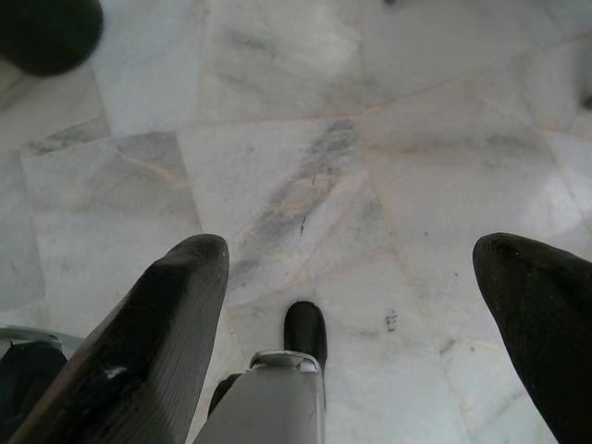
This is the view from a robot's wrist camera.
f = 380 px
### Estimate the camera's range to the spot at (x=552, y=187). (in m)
approx. 0.667 m

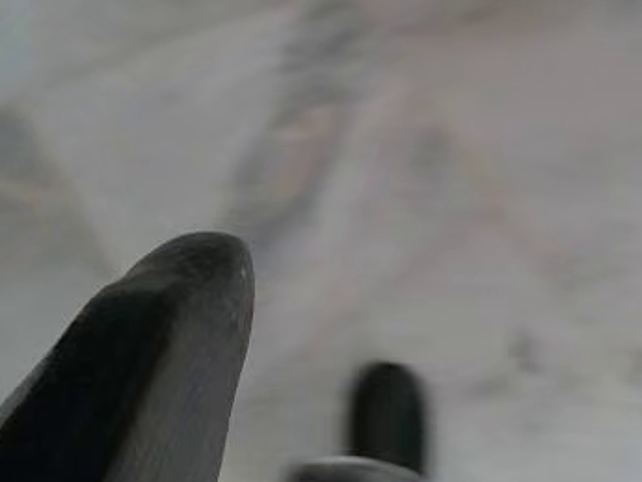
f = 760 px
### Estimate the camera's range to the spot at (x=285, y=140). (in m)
approx. 0.694 m

